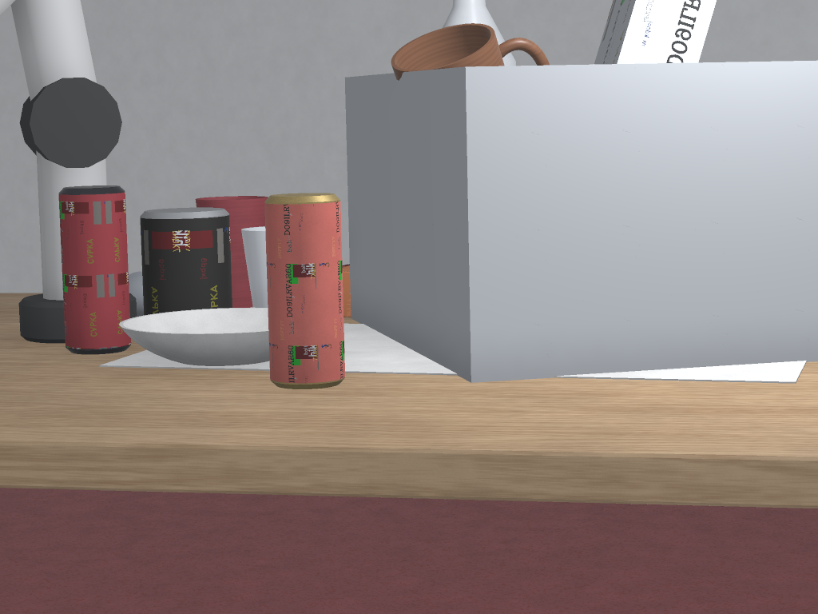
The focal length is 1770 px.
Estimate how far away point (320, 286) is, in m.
1.221
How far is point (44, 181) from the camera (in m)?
1.508
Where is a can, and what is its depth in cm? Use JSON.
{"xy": [94, 269], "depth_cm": 141.6}
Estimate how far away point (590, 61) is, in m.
5.337
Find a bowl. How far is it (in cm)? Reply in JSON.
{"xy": [204, 344], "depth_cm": 130.3}
